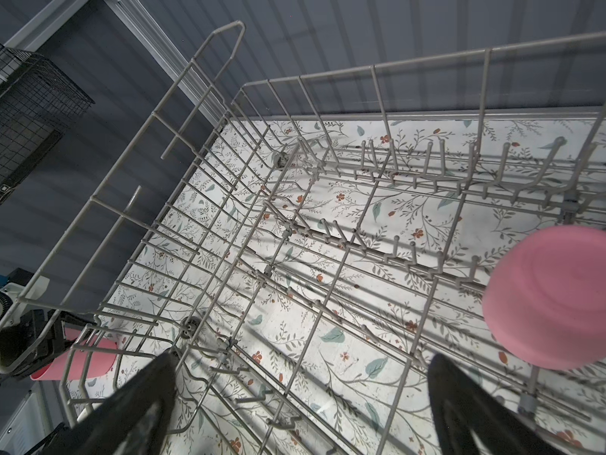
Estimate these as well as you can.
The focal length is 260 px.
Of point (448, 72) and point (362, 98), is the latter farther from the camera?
Yes
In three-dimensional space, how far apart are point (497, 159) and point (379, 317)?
25.6 cm
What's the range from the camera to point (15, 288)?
38.3 cm
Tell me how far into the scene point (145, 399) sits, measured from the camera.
7.4 cm
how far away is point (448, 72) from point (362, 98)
15.9 cm
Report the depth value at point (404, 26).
36.0 cm
